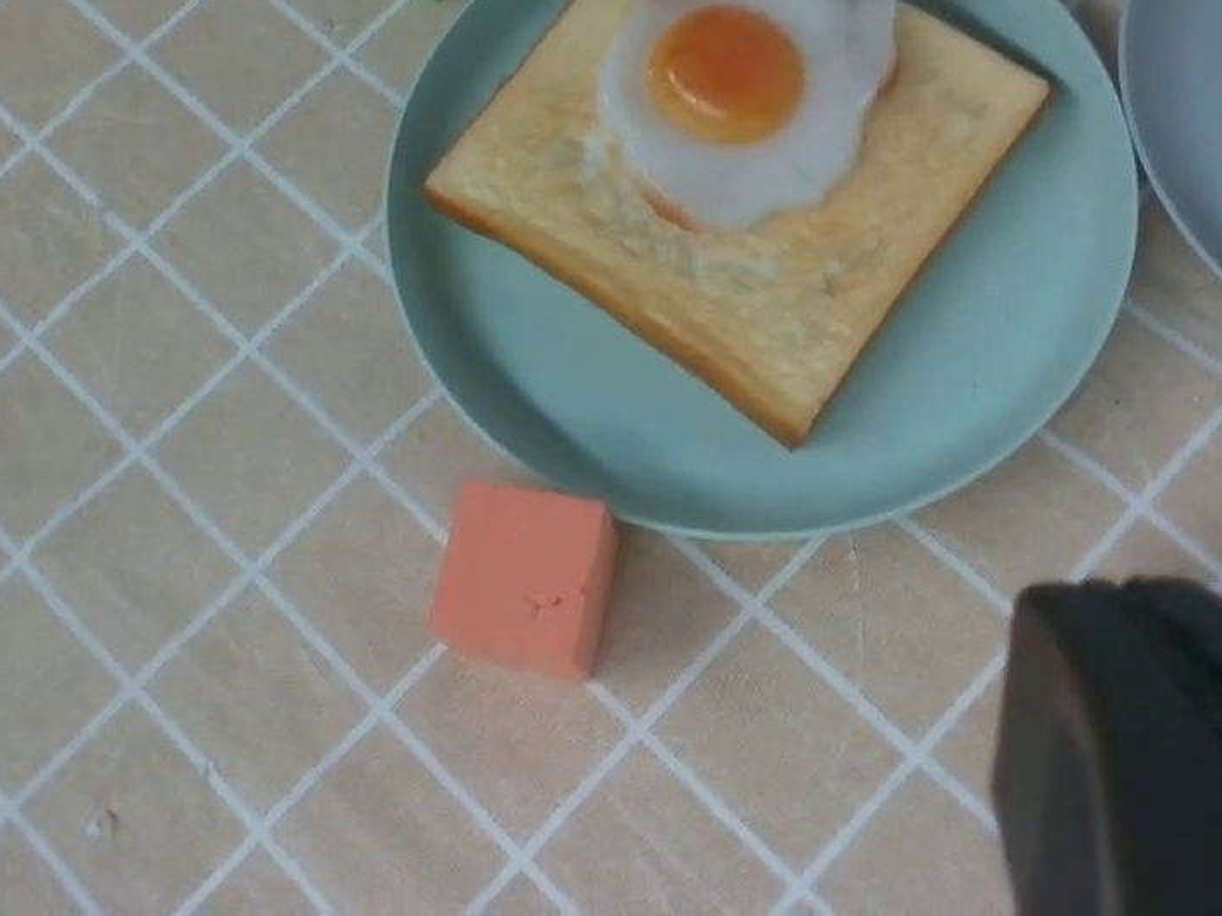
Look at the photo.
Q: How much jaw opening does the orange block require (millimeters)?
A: 38 mm.
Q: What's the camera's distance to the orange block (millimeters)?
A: 348 mm.
